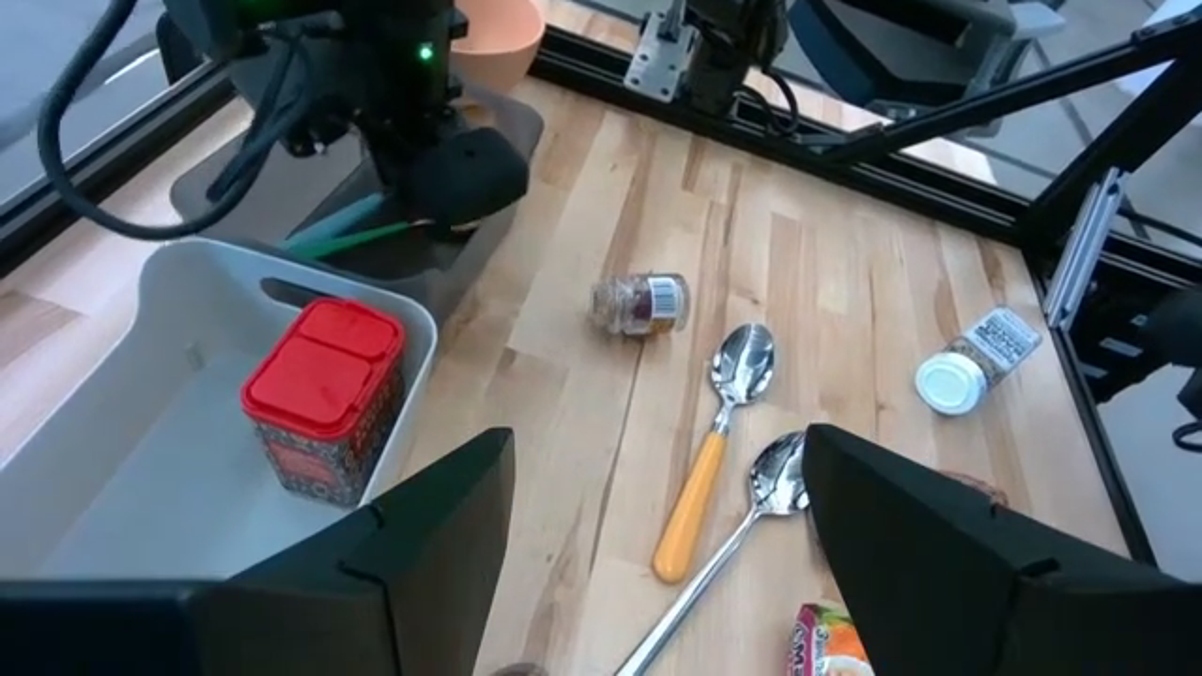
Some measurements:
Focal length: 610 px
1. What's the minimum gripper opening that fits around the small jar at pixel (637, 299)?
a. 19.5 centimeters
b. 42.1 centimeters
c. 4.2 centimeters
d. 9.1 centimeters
c. 4.2 centimeters
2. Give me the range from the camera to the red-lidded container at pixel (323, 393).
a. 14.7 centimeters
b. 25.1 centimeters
b. 25.1 centimeters
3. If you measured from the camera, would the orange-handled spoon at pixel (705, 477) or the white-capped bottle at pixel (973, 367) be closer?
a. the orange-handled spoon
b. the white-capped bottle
a. the orange-handled spoon
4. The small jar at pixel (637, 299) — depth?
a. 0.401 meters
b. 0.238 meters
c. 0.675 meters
a. 0.401 meters
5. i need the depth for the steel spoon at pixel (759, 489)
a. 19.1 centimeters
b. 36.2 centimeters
b. 36.2 centimeters
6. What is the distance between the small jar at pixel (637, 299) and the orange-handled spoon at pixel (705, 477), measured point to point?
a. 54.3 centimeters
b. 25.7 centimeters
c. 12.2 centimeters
c. 12.2 centimeters
